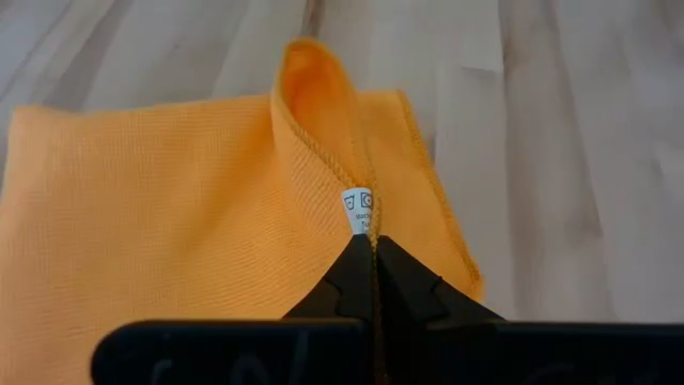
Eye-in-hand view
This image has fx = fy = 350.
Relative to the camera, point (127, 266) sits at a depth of 5.6 inches.
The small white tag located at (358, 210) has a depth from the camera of 4.4 inches.
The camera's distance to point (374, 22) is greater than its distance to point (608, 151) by 1.6 inches.
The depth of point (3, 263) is 5.4 inches.
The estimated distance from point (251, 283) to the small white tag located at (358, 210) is 2.5 inches.
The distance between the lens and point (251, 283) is 5.7 inches.
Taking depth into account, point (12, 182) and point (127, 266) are 2.5 inches apart.
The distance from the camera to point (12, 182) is 5.8 inches.
